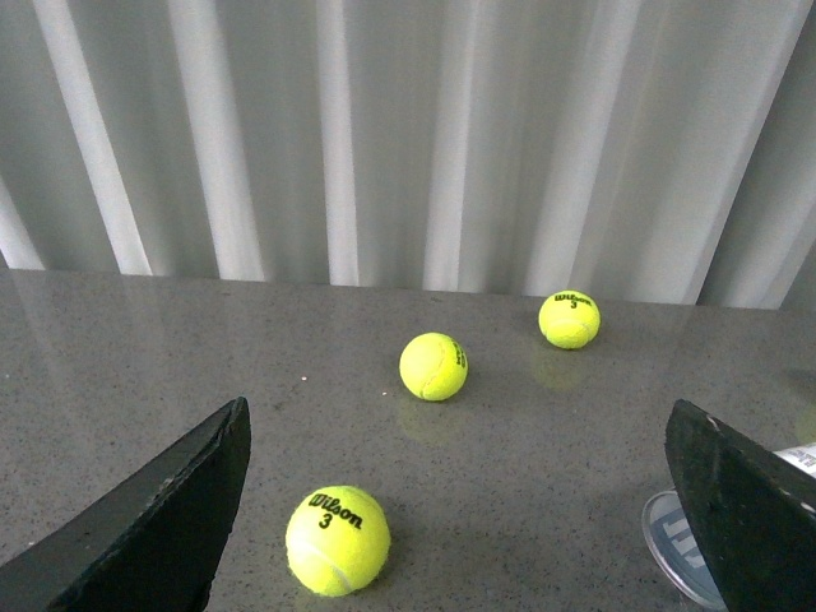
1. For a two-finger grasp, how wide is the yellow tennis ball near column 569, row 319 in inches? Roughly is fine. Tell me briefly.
3 in, roughly.
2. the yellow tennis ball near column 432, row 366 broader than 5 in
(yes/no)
no
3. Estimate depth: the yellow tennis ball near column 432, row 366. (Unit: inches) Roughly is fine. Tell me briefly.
Looks like 19 in.
